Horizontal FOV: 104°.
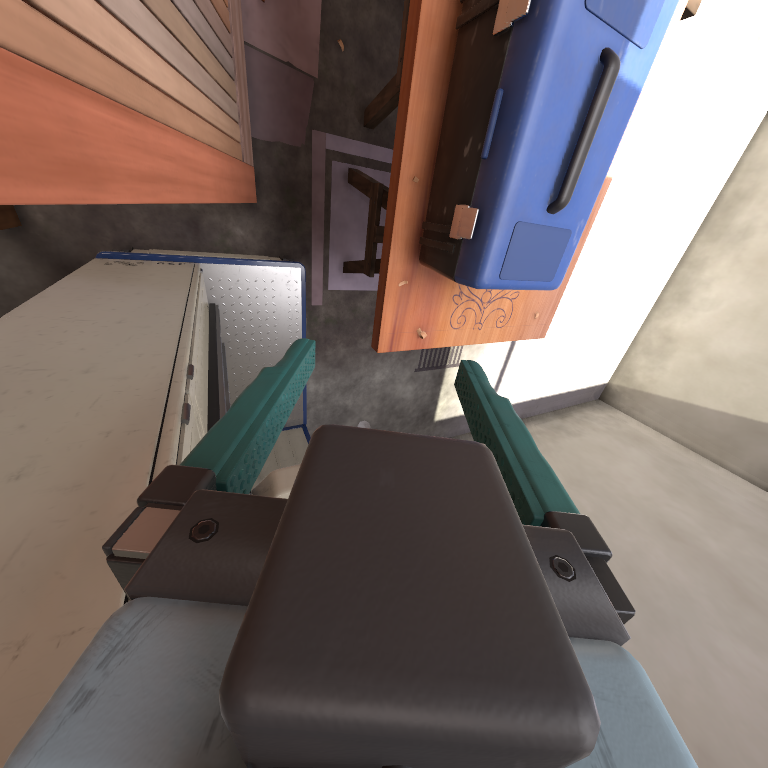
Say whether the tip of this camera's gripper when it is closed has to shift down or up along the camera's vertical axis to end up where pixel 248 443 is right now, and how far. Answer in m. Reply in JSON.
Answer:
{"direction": "down", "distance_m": 0.030}

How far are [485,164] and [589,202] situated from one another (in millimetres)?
189

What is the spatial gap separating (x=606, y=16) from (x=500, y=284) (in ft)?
0.959

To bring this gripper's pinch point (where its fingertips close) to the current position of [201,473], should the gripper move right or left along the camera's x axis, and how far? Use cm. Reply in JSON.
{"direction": "left", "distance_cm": 4.7}

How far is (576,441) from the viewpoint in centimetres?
253.9

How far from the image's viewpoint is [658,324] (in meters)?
2.735

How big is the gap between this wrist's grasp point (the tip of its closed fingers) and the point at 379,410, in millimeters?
1709

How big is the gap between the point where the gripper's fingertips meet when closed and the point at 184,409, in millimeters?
283

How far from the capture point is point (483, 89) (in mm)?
390

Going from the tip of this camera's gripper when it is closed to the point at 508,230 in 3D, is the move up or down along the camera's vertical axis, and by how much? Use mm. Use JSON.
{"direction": "up", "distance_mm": 204}

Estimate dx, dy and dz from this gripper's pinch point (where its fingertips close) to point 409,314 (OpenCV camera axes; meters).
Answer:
(0.053, -0.137, 0.463)

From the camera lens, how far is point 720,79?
1.730m

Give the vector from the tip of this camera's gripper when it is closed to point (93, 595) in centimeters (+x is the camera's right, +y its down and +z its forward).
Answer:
(-16.8, 13.3, 0.1)

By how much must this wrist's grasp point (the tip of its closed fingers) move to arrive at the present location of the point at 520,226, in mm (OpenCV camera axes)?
(192, -212, 251)

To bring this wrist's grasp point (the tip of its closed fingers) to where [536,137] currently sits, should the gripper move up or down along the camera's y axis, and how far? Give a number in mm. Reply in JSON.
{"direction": "up", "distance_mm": 292}

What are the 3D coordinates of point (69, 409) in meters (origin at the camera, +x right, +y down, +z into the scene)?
(-0.314, 0.025, 0.295)

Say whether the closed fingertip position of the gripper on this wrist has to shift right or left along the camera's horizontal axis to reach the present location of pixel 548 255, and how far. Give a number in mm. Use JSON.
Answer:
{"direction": "right", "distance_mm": 261}

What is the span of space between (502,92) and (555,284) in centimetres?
28.6

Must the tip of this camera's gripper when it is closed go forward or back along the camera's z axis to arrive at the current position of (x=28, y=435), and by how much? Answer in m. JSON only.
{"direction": "forward", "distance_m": 0.092}

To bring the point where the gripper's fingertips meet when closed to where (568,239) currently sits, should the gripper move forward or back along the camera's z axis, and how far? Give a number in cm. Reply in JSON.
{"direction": "forward", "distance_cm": 30.6}
